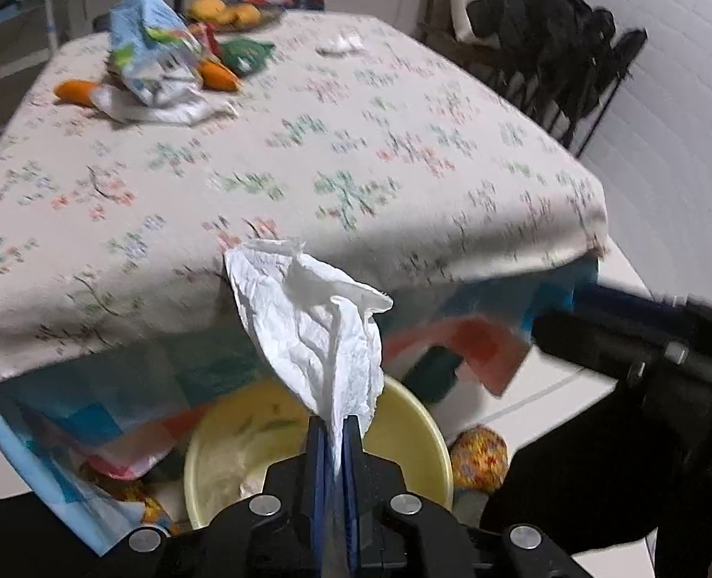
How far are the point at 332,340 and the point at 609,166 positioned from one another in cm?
131.8

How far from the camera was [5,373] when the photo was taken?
13.2 cm

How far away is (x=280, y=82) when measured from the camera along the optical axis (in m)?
0.302

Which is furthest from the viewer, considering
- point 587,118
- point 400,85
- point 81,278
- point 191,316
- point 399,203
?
point 587,118

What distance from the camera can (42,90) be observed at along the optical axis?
256mm

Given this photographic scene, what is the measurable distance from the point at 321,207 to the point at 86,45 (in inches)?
18.13

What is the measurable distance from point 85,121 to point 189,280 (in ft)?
0.636

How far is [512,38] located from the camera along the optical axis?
3.088ft

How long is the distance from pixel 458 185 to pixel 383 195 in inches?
2.21

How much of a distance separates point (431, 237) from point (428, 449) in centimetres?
19.6

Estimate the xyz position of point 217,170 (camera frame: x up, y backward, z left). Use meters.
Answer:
(0.069, -0.202, 0.077)

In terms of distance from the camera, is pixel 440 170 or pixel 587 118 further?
pixel 587 118

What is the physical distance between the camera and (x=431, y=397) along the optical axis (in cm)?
59.0

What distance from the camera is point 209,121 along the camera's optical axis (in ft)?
0.789

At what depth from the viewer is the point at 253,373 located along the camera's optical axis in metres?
0.272

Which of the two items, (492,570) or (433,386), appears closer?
(492,570)

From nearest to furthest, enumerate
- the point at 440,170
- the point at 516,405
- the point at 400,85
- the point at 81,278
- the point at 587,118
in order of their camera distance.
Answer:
the point at 81,278 → the point at 440,170 → the point at 400,85 → the point at 516,405 → the point at 587,118

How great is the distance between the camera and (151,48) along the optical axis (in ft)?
0.671

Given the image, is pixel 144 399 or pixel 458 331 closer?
pixel 144 399

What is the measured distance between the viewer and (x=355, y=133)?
25.7cm

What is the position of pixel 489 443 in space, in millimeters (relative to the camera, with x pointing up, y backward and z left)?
(-229, -532, -207)

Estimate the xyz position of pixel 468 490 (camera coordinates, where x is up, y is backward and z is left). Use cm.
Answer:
(-27.4, -47.0, -16.2)

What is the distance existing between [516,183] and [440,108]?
0.371 ft
